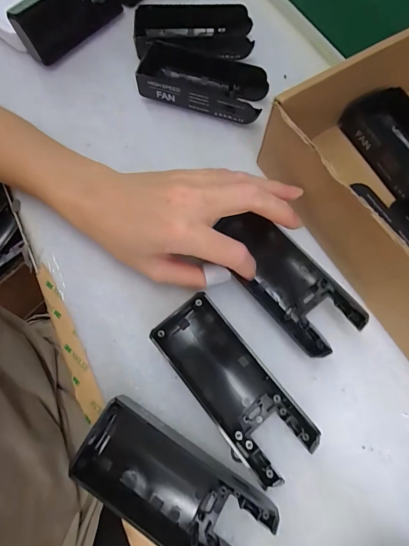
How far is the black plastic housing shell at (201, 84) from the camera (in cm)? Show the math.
Edges: (139, 63), (264, 98)
True span ≈ 11.4 cm
Span in the image = √((264 - 139)² + (98 - 63)²) = 130 px
Focal length ≈ 320 px
Depth = focal length · true span / span in the image = 320 · 11.4 / 130 = 28.1 cm
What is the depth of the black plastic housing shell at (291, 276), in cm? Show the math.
Edges: (214, 226), (331, 350)
True span ≈ 11.4 cm
Span in the image = √((331 - 214)² + (350 - 226)²) = 170 px
Depth = focal length · true span / span in the image = 320 · 11.4 / 170 = 21.5 cm
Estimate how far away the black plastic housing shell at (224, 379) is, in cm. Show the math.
Edges: (153, 329), (283, 482)
True span ≈ 12.4 cm
Span in the image = √((283 - 153)² + (482 - 329)²) = 201 px
Depth = focal length · true span / span in the image = 320 · 12.4 / 201 = 19.7 cm
